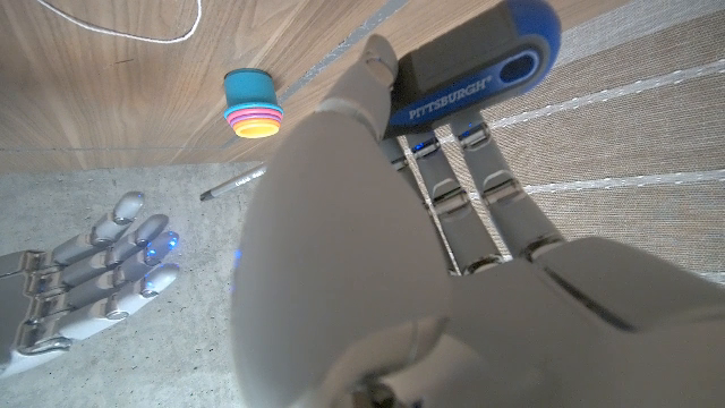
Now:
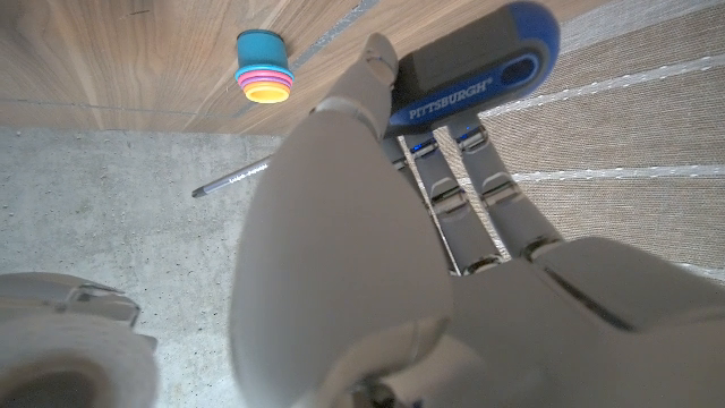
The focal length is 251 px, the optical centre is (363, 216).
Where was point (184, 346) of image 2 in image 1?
[178, 388]
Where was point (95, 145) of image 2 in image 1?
[78, 186]
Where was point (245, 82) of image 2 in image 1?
[234, 120]
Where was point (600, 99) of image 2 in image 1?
[582, 113]
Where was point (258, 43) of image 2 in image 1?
[246, 82]
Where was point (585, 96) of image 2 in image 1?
[567, 111]
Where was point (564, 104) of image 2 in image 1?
[548, 120]
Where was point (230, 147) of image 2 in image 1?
[219, 176]
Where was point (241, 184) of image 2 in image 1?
[232, 211]
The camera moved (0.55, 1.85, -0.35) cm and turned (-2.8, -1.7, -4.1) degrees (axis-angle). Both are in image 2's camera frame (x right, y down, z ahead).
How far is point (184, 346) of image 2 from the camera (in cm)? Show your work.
Same point in image 1: (178, 388)
Lens distortion: small, but non-square pixels can throw off triangulation
Depth by eye ≈ 77.2 cm
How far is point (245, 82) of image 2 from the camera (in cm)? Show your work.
Same point in image 1: (234, 120)
Lens distortion: small, but non-square pixels can throw off triangulation
Depth by eye ≈ 31.1 cm
